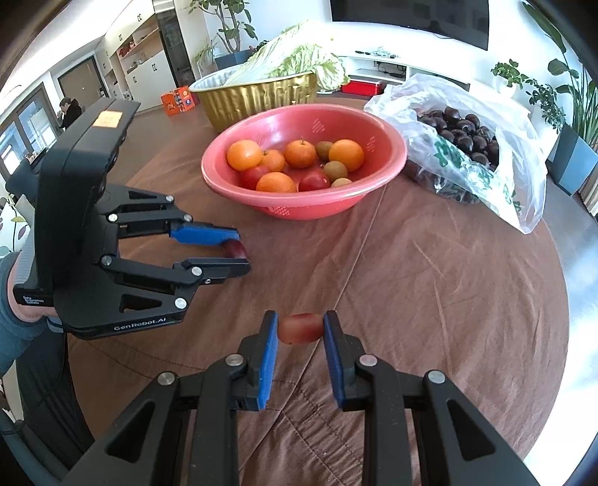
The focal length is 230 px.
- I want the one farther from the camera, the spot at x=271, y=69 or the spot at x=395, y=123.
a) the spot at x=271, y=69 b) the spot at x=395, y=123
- a)
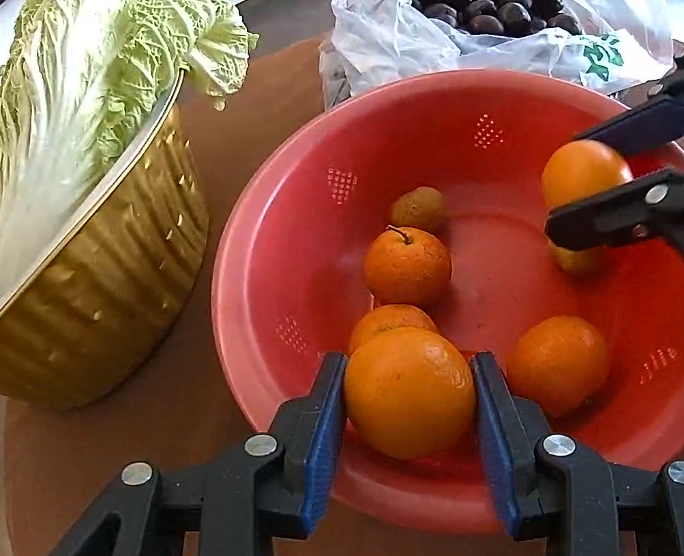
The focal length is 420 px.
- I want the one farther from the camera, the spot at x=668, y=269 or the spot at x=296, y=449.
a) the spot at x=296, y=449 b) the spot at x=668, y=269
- b)
